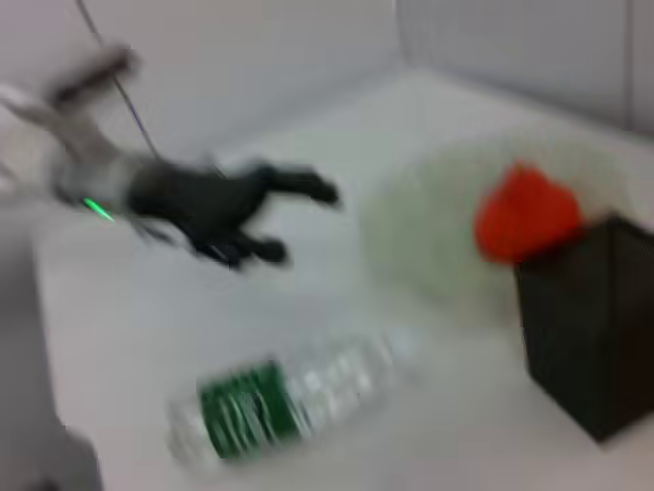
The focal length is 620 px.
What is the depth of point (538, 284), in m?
0.346
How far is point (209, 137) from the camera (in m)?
0.897
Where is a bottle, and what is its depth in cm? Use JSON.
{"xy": [278, 401], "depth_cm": 40.5}
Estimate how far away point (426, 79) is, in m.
0.953
